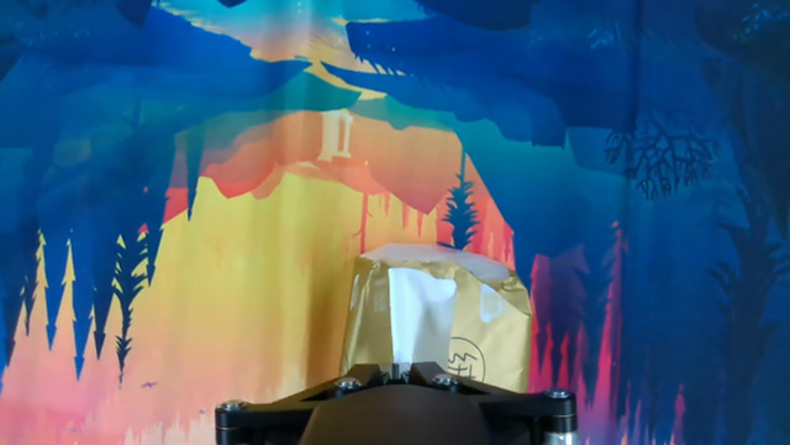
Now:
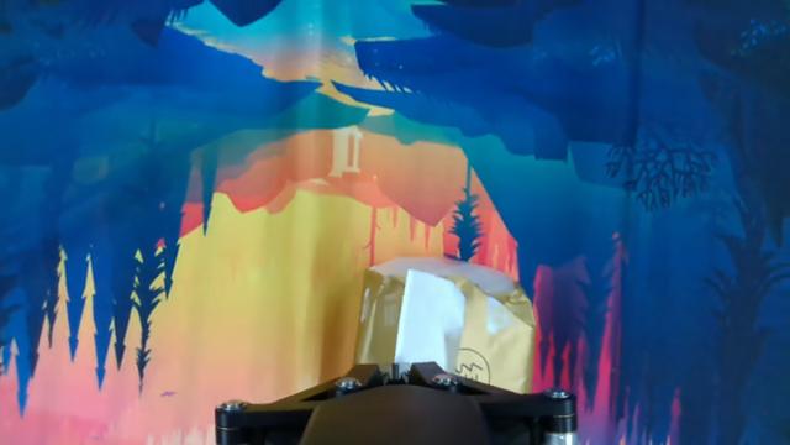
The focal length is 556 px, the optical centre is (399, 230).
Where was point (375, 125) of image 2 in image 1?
[367, 109]
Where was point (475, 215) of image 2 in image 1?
[470, 203]
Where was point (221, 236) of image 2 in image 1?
[206, 222]
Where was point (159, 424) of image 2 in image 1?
[139, 418]
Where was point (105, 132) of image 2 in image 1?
[88, 114]
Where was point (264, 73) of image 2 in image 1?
[252, 54]
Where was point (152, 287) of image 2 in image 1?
[134, 273]
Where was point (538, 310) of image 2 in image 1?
[535, 301]
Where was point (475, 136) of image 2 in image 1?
[470, 121]
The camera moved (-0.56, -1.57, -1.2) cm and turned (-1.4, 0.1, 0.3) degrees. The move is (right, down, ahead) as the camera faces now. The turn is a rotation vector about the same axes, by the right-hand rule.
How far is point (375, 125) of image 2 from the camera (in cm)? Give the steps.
Same point in image 1: (367, 109)
Lens distortion: small
With the camera's turn undone = (367, 109) rotated by (1.4, -0.1, -0.3) degrees = (365, 95)
Parallax in y = 95 - 125 = -30 px
Pixels from centre = 95 - 230 = -135 px
Depth = (focal length * move down - pixels from centre * move ahead) / parallax = (556 * (-1.57) - (-135) * (-1.2)) / (-30) = (-872.92 - 162) / (-30) = -1034.92 / (-30) = 34.5 cm
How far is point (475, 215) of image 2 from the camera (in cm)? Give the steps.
Same point in image 1: (470, 203)
Lens distortion: small
With the camera's turn undone = (470, 203) rotated by (1.4, -0.1, -0.3) degrees = (469, 189)
Parallax in y = 189 - 215 = -26 px
Pixels from centre = 189 - 230 = -41 px
Depth = (focal length * move down - pixels from centre * move ahead) / parallax = (556 * (-1.57) - (-41) * (-1.2)) / (-26) = (-872.92 - 49.2) / (-26) = -922.12 / (-26) = 35.5 cm
